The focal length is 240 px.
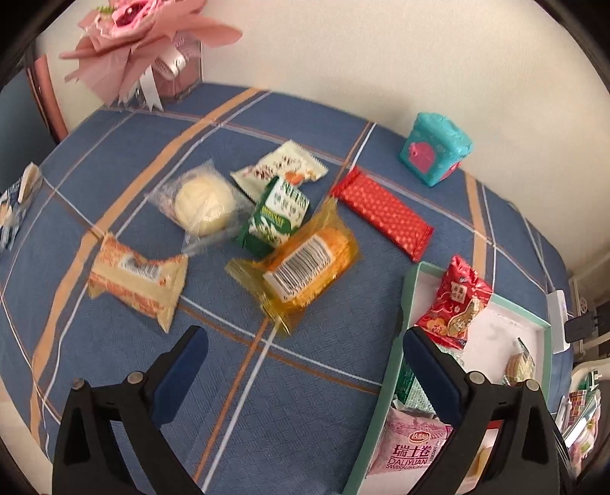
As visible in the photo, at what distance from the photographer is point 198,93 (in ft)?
1.107

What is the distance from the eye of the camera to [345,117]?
33.7 centimetres

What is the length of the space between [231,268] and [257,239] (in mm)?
37

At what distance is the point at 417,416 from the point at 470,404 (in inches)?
5.39

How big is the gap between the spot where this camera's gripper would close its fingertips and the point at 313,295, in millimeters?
35

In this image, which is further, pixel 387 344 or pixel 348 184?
pixel 348 184

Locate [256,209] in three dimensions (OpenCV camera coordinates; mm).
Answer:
(-39, -44, 188)

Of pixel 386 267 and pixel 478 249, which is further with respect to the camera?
pixel 478 249

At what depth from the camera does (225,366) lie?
16.6cm

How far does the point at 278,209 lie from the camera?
0.624 ft

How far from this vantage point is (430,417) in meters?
0.145

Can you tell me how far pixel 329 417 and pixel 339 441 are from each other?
0.085 feet

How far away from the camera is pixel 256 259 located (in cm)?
20.8

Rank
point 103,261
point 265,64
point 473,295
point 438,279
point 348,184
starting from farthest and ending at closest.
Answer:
point 265,64
point 348,184
point 438,279
point 473,295
point 103,261

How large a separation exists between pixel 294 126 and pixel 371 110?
0.480 feet

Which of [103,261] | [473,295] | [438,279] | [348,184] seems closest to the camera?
[103,261]

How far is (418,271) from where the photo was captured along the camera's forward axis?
0.621 feet

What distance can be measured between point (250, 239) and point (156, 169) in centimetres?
18.8

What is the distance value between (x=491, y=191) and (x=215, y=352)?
508 mm

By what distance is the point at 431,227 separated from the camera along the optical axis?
246mm

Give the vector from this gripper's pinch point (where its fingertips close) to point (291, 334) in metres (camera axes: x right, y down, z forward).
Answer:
(-0.010, 0.024, 0.054)

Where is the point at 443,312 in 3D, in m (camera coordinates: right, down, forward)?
(0.126, 0.046, 0.181)

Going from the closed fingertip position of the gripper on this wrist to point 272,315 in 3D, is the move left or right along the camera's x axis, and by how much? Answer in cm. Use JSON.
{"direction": "left", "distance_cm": 2.3}

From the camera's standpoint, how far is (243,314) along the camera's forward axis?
18.6 cm

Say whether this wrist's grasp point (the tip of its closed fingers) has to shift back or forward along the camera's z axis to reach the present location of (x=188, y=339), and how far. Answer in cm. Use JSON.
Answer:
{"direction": "back", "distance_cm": 4.5}

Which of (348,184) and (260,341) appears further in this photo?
(348,184)

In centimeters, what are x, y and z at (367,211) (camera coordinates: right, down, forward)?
(6.6, -5.2, 23.3)
